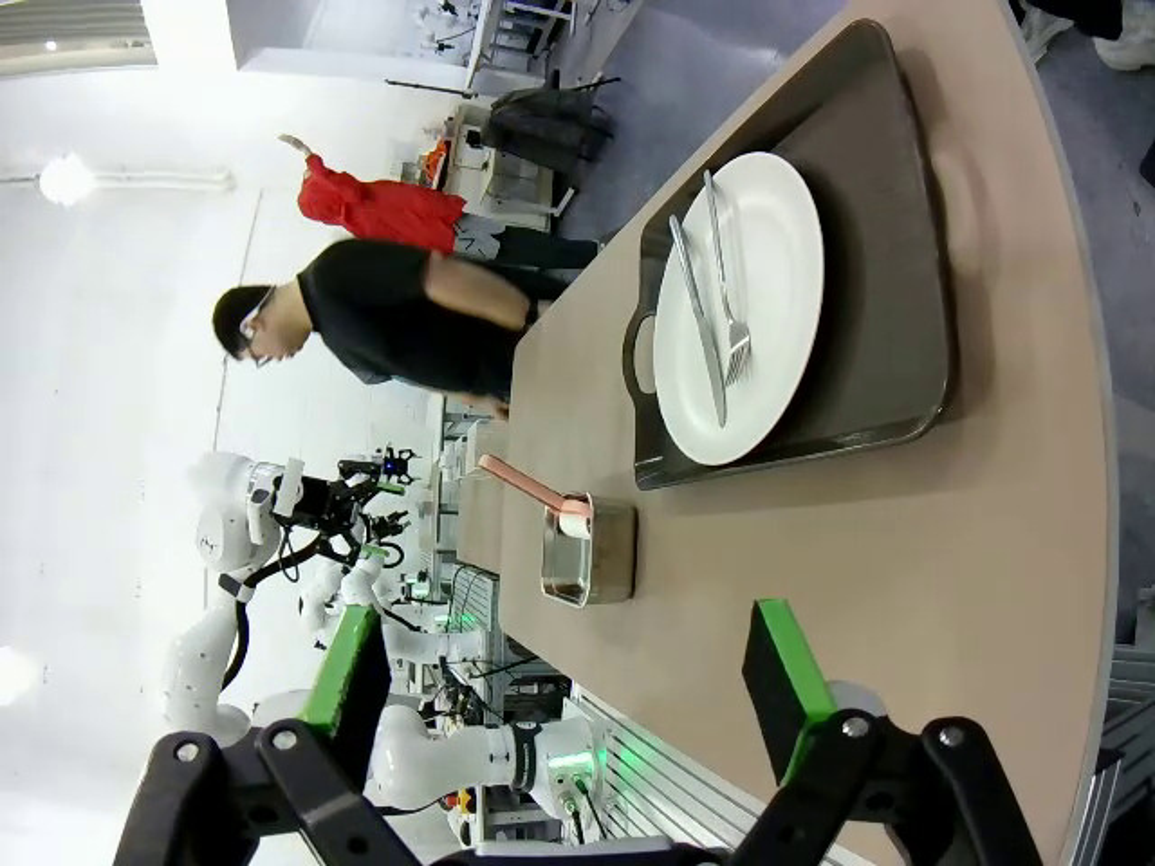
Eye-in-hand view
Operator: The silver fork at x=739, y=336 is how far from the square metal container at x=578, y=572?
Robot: 42.5 cm
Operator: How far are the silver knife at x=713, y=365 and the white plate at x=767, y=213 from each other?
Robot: 13.6 cm
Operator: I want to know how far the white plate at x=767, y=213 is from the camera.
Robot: 47.8 cm
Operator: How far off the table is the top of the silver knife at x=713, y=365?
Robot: 3.1 cm
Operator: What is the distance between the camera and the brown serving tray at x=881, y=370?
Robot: 36.8 cm
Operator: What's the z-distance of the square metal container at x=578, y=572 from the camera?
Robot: 83.2 cm
